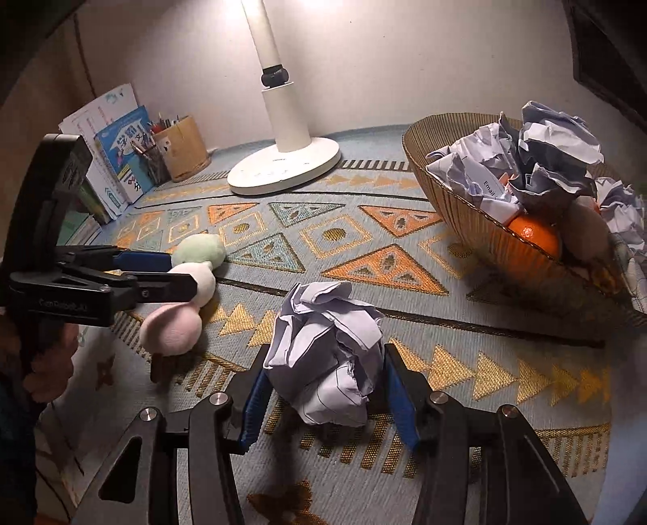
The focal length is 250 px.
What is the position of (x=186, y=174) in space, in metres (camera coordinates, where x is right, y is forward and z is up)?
(-0.277, 0.401, 0.221)

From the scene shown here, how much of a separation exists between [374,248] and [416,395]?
0.123 m

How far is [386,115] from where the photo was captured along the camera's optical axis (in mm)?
292

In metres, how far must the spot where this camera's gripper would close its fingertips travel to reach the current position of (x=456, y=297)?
0.087

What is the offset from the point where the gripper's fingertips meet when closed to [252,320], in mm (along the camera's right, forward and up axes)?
(-50, 31, 14)

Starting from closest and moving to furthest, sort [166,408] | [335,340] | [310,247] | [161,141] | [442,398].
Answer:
[442,398], [335,340], [166,408], [310,247], [161,141]

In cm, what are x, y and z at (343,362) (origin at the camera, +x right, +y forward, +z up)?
(0.7, 9.5, -3.0)

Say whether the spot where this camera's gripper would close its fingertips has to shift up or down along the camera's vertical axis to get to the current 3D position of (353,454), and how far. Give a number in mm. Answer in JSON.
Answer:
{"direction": "down", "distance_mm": 43}

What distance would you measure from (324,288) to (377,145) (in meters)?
0.300

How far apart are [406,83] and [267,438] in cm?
40.3

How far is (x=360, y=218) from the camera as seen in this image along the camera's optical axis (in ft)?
0.682

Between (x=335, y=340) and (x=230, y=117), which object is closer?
(x=335, y=340)

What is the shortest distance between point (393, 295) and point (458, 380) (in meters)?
0.066

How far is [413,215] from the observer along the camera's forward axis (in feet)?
0.654

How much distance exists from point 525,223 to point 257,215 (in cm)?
23.4

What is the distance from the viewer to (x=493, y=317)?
127 millimetres

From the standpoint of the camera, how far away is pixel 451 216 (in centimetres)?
10.9

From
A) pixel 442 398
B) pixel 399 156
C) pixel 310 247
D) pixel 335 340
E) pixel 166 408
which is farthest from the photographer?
pixel 399 156

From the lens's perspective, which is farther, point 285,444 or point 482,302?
point 482,302

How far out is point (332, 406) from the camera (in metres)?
0.089

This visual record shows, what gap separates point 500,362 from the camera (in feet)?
0.358

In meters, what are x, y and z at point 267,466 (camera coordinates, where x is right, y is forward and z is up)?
(-0.029, 0.099, -0.091)

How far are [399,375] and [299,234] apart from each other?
0.499 feet

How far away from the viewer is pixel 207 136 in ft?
1.361

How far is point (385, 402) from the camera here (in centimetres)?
11.2

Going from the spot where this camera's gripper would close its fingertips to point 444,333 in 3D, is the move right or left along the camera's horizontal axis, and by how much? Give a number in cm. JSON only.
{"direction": "right", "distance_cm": 6.6}

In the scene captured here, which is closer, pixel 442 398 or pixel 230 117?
pixel 442 398
